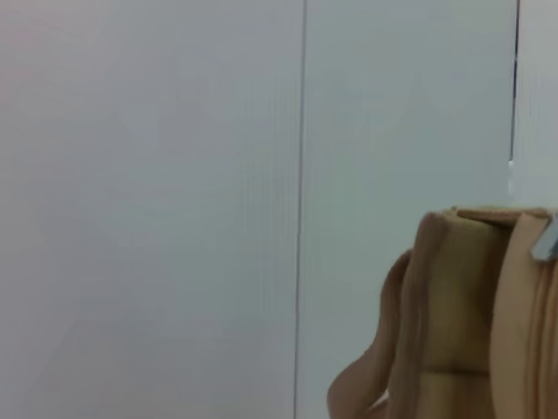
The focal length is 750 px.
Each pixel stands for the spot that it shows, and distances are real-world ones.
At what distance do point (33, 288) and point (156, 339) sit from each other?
115 millimetres

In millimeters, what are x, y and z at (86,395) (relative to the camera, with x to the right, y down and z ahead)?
(-140, 136, 556)

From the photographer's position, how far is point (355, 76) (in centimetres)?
72.8

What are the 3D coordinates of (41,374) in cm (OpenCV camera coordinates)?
(-16.5, 11.5, 53.0)

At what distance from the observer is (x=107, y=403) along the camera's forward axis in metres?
0.569

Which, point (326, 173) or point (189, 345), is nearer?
point (189, 345)

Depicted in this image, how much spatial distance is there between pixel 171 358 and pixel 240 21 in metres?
0.278

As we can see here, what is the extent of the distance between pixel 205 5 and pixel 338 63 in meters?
0.167

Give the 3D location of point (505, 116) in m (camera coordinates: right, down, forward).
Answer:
(0.285, -0.118, 0.938)

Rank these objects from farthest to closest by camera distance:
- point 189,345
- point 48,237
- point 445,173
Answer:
point 445,173
point 189,345
point 48,237

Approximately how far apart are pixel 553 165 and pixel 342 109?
0.335 m

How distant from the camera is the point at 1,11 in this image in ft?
1.597

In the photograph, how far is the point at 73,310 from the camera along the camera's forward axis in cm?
54.2

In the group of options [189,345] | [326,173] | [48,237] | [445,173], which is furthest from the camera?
[445,173]

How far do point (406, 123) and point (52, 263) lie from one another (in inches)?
16.48

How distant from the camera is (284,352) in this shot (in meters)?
0.701

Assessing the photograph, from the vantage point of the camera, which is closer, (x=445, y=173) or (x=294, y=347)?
(x=294, y=347)

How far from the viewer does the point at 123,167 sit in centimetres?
55.9

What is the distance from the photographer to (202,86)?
0.598 meters

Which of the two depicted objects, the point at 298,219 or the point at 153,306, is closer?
the point at 153,306

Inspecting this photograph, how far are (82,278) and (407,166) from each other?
1.295 feet

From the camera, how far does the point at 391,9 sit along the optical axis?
0.763 meters

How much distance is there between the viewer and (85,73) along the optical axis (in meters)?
0.530
